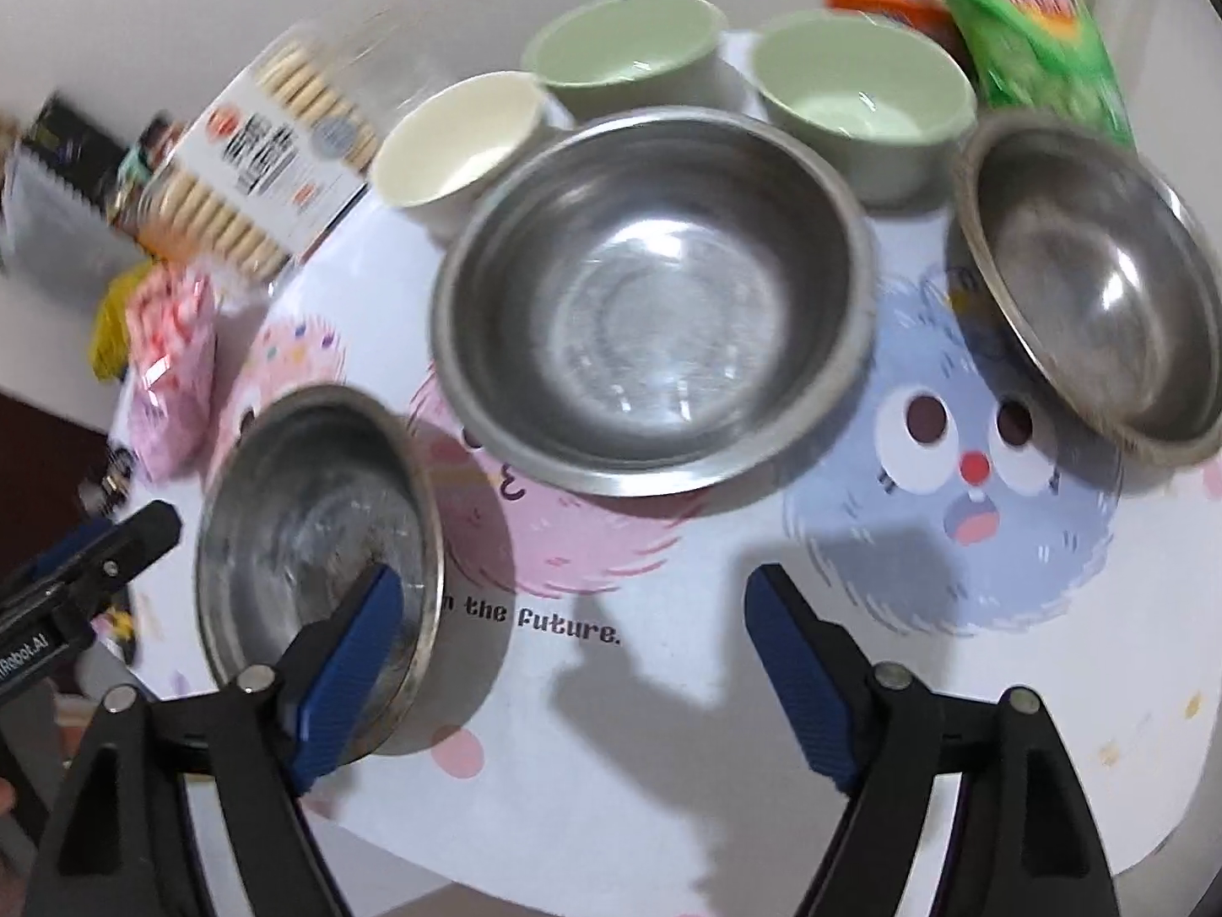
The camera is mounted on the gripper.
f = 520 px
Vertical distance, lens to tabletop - 20.7 cm
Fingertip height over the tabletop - 8.1 cm
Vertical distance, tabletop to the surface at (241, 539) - 3.1 cm
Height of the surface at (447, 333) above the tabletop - 5.0 cm
